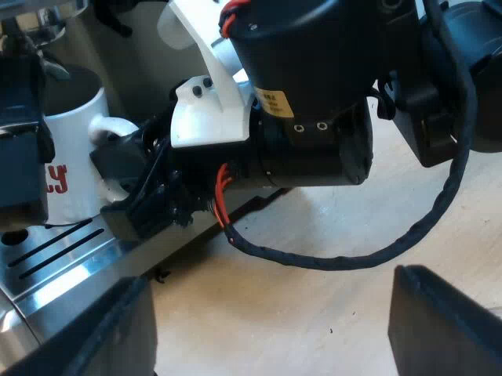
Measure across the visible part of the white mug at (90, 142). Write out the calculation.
Real size ≈ 10.7 cm
Edges: (89, 70), (93, 216)
Apparent size = sqrt((93 - 89)^2 + (216 - 70)^2) = 146 px
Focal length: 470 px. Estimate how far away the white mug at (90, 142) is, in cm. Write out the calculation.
Distance from the camera = focal length * real size / apparent size = 470 * 10.7 / 146 = 34.4 cm
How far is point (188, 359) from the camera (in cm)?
34.4
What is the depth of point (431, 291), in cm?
9.9
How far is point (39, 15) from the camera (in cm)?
24.8
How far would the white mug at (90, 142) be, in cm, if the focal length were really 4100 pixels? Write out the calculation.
Distance from the camera = focal length * real size / apparent size = 4100 * 10.7 / 146 = 300.5 cm
